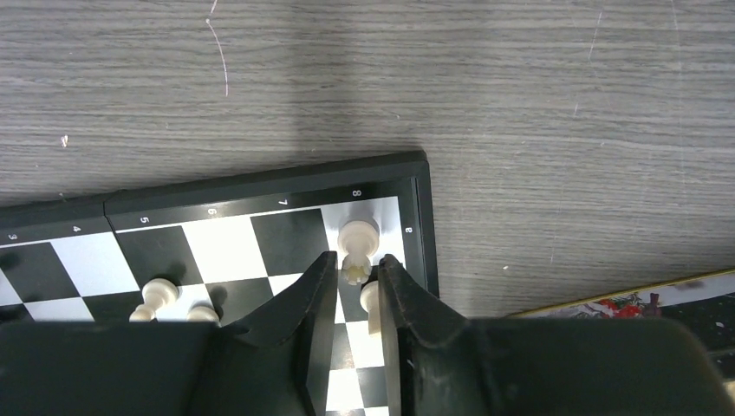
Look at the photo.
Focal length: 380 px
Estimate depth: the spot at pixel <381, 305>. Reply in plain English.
Measured from the camera, the spot at pixel <381, 305> is 5.4 inches away.
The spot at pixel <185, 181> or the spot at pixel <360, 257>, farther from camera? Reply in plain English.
Of the spot at pixel <185, 181> and the spot at pixel <360, 257>, the one sitting further away is the spot at pixel <185, 181>.
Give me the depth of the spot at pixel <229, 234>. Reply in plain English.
The range from the camera to the spot at pixel <229, 234> is 6.6 inches.
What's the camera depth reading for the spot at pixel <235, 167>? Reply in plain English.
Relative to the camera, the spot at pixel <235, 167> sits at a depth of 6.7 inches.
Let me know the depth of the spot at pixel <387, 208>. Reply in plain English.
From the viewpoint of this photo, the spot at pixel <387, 208> is 6.2 inches away.
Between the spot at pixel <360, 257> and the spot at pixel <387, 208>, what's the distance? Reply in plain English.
The segment joining the spot at pixel <360, 257> and the spot at pixel <387, 208> has a length of 1.0 inches.
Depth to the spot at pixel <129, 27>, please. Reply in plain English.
From the lens, the spot at pixel <129, 27> is about 5.8 inches away.
